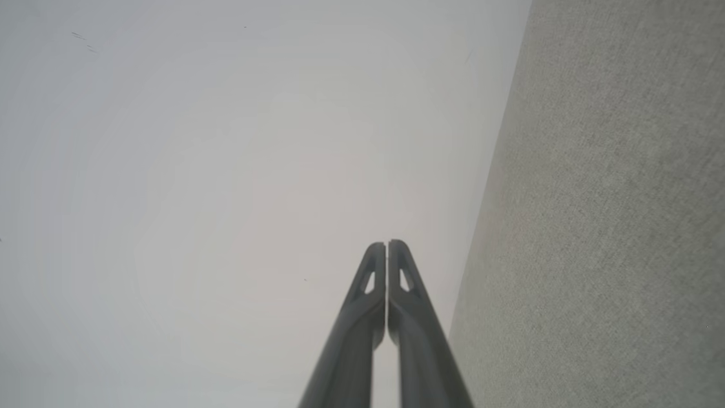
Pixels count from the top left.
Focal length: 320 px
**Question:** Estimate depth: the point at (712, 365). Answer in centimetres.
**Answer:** ~12.2 cm

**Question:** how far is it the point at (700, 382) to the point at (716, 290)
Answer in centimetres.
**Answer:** ~4.4 cm

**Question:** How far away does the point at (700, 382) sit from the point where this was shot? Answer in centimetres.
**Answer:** ~12.7 cm

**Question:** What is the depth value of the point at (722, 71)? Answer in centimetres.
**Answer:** ~11.3 cm

